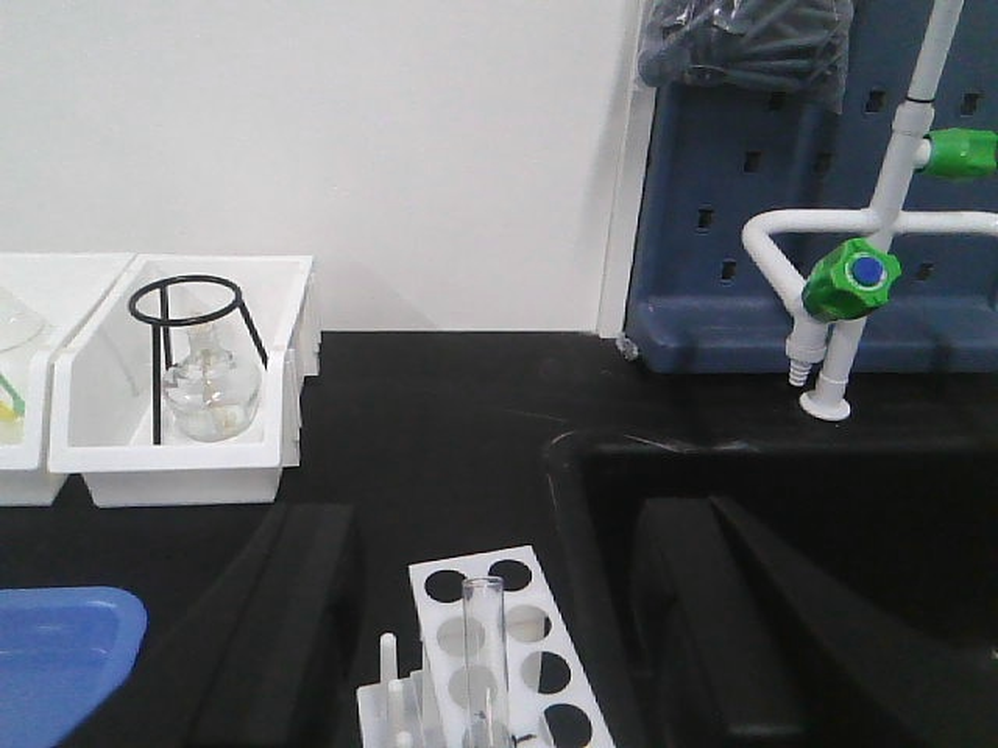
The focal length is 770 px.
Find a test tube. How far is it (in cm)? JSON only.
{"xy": [487, 673], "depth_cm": 35.5}
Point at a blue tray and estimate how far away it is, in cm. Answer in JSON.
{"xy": [70, 639], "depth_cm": 46.1}
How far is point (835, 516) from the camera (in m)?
0.695
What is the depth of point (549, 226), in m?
0.775
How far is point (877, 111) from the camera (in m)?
0.705
